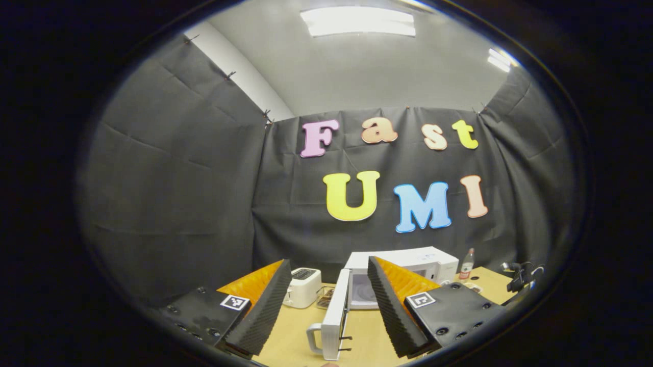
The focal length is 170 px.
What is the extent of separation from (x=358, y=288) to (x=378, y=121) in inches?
47.73

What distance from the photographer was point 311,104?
8.723 ft

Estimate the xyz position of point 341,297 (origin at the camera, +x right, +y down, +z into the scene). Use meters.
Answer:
(0.034, 0.299, 0.295)

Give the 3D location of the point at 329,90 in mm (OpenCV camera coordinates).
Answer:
(36, -1810, 2302)

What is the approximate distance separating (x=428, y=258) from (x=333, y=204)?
62.8cm

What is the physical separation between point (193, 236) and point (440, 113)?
1.975 metres

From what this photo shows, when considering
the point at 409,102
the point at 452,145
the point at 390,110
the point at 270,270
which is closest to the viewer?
the point at 270,270

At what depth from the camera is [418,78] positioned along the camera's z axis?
159.1cm

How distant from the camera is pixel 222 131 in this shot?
842 millimetres

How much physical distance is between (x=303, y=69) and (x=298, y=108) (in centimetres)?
98.7

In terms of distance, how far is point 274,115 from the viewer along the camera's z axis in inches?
90.83

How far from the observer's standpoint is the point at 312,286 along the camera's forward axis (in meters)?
0.598

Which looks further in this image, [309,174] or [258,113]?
[258,113]

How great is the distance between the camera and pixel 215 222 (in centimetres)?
72.7

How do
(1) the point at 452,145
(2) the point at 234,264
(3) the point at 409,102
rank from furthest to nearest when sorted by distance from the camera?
(3) the point at 409,102, (1) the point at 452,145, (2) the point at 234,264

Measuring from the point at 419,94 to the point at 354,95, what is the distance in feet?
3.549

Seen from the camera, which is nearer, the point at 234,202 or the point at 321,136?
the point at 234,202

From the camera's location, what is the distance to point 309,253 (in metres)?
0.894

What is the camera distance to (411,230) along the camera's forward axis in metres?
0.809

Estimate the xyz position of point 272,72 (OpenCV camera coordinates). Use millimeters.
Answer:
(-898, -2107, 1932)

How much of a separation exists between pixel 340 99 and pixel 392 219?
249.4 cm

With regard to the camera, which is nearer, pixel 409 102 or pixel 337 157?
pixel 337 157

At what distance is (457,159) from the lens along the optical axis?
2.857 feet
